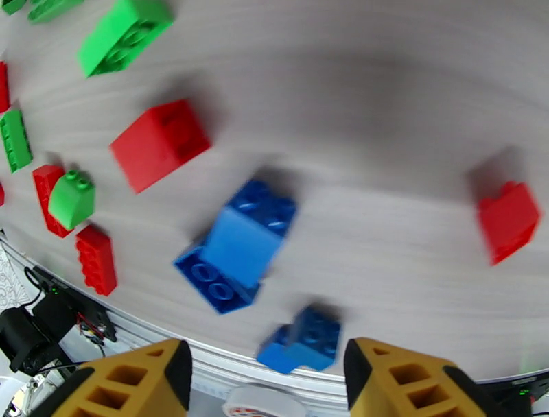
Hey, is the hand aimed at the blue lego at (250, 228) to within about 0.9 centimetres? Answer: nope
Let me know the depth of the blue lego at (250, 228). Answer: 12.7 centimetres
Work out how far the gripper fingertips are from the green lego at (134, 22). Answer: 14.8 centimetres
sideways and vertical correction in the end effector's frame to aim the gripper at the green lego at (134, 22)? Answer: left 6.4 centimetres; up 11.6 centimetres
